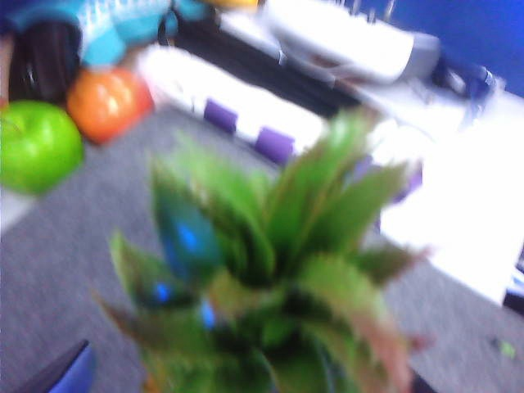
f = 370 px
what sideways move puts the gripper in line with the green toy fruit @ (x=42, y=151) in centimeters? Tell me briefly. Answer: Close to 17.3 cm to the left.
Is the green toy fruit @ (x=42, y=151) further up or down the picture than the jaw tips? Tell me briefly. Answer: In the picture, the green toy fruit @ (x=42, y=151) appears further up.
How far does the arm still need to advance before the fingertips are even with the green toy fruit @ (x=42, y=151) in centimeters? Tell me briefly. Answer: 21.2 cm in the pointing direction.
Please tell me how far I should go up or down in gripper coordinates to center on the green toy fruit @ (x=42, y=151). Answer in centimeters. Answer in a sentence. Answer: Go 3.3 cm down.
